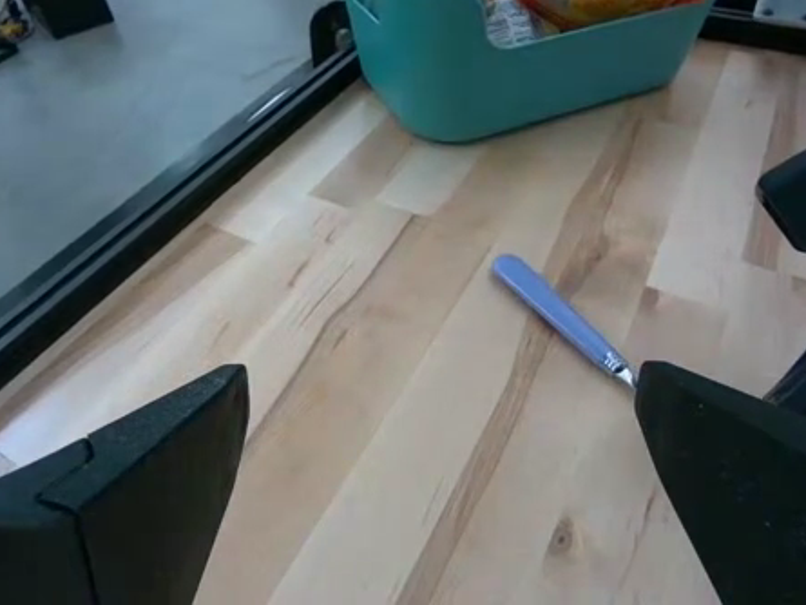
Query: Give me the fingertip distance to the pale blue handle at (553, 312). Reply in plain English.
Result: The pale blue handle at (553, 312) lies roughly 212 millimeters from the fingertips.
